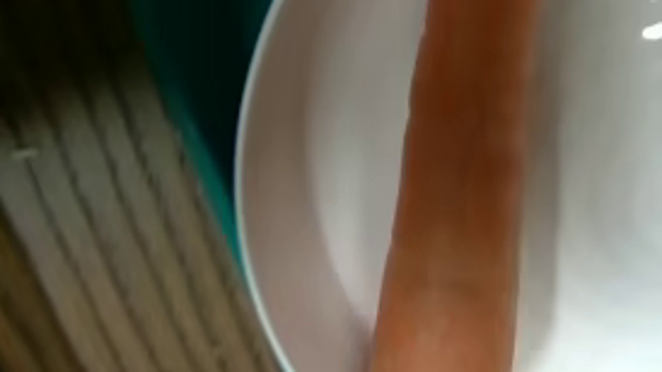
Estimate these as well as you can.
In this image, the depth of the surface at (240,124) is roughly 0.145 m.
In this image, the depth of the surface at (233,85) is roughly 0.158 m.
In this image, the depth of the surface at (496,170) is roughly 0.141 m.
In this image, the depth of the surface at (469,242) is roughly 0.144 m.
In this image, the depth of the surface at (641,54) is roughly 0.146 m.
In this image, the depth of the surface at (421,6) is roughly 0.147 m.
